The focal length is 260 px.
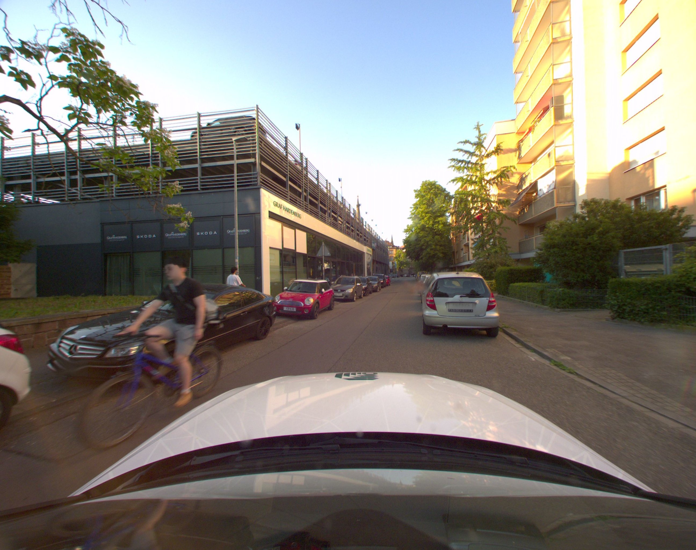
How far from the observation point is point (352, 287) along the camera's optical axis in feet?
51.7

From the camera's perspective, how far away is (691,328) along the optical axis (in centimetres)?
580

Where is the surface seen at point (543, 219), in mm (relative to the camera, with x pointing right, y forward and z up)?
(15964, 21790, 4459)

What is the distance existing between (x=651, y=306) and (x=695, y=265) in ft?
3.92

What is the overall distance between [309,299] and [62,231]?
15.6 meters

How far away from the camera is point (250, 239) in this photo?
12772 millimetres

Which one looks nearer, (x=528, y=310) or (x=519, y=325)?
(x=519, y=325)

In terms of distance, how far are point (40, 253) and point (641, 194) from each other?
108 ft

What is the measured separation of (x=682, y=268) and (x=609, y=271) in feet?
9.54

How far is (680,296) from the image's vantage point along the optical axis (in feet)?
19.9

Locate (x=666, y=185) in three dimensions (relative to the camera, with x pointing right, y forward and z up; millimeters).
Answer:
(14870, 12332, 4114)

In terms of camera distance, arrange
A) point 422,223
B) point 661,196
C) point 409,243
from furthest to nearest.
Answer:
point 409,243 → point 422,223 → point 661,196

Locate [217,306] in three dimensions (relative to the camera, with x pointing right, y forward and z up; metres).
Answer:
(-1.86, 3.57, -0.45)

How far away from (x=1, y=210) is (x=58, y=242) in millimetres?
4312

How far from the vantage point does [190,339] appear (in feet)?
11.9

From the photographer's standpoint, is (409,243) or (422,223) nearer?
(422,223)

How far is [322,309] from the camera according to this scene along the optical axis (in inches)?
432

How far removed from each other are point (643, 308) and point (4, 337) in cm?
1164

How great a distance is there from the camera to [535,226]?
76.5ft

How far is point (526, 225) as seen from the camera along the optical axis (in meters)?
23.6

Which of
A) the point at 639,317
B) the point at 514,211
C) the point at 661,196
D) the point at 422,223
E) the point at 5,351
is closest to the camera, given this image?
the point at 5,351

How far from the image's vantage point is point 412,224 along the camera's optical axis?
42.5m
